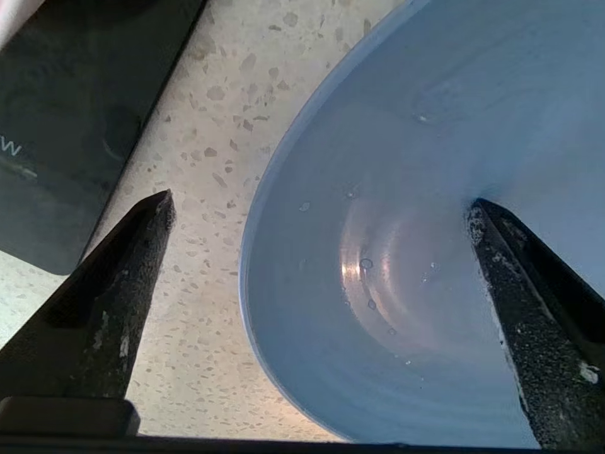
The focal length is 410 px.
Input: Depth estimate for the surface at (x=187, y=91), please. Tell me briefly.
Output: I'd say 12.8 cm.
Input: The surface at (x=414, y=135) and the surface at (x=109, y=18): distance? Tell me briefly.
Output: I'd say 9.5 cm.
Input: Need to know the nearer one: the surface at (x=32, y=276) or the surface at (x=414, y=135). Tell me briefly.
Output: The closer one is the surface at (x=414, y=135).
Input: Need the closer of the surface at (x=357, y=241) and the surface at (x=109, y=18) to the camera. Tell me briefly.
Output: The surface at (x=109, y=18), by the look of it.
